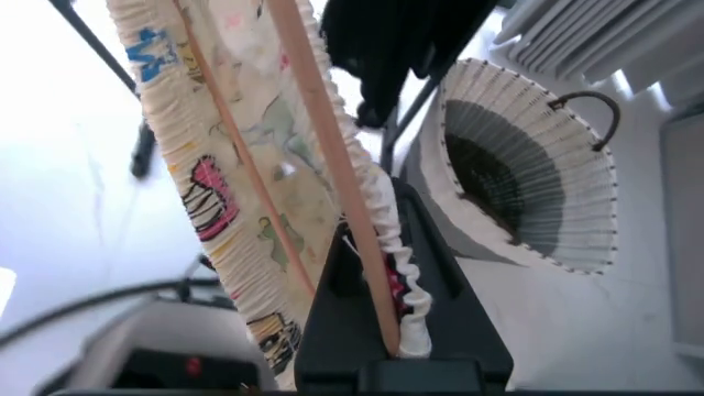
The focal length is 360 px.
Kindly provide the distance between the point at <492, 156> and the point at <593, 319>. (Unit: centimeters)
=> They're about 68.6 centimeters apart.
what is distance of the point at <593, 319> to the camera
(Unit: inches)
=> The point at <593, 319> sits about 47.2 inches away.
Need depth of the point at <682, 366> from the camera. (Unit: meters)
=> That's 1.211 meters.
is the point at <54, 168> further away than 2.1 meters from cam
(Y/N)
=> N.
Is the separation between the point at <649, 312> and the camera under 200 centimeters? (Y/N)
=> Y.
